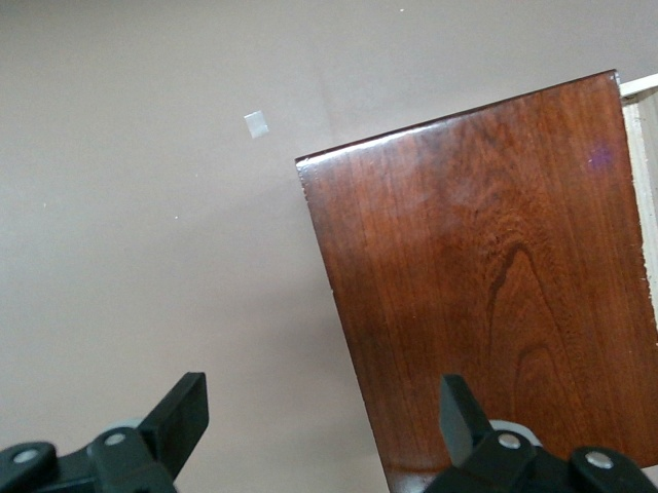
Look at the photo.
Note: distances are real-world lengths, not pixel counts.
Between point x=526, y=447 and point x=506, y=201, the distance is 25.1 centimetres.
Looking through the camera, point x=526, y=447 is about 10.2 centimetres away.
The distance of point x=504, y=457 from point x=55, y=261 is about 62.7 centimetres.
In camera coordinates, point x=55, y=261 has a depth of 55.3 centimetres.
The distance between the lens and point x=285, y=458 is 58.9 centimetres.
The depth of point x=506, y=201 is 31.8 centimetres.
